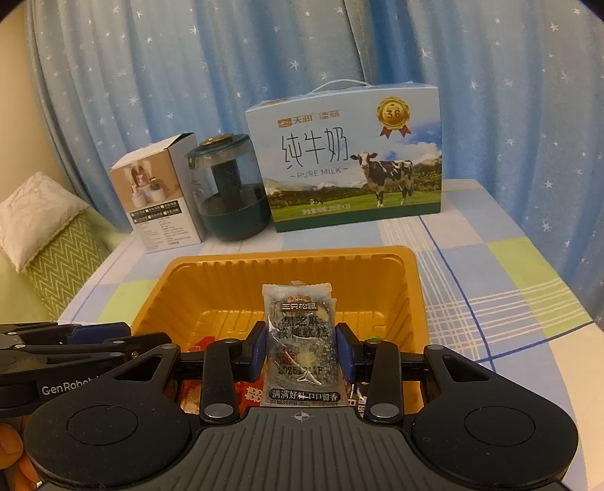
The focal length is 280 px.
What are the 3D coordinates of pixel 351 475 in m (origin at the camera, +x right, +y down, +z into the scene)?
(0.009, 0.038, 0.039)

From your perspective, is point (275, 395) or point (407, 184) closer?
point (275, 395)

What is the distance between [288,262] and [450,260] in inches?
8.21

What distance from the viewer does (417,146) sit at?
0.357 metres

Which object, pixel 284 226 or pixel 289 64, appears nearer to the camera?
pixel 284 226

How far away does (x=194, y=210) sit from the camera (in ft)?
1.530

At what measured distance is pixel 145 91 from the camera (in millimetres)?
682

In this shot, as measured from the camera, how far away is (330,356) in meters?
0.128

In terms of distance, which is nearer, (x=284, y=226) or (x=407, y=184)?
(x=407, y=184)

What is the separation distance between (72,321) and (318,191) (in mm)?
480

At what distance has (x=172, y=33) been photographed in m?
0.523

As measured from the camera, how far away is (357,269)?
26.7cm

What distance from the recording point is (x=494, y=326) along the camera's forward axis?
237 millimetres

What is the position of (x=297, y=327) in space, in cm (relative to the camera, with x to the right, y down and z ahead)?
(-0.2, 3.3, 13.7)

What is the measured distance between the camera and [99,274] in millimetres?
474

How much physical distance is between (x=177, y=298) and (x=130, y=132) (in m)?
0.815

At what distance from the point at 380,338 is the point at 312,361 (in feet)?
0.498

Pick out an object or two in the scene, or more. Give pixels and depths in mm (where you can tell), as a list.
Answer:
- orange tray (287,264): 281 mm
- counter (510,272): 283 mm
- clear packet (298,340)
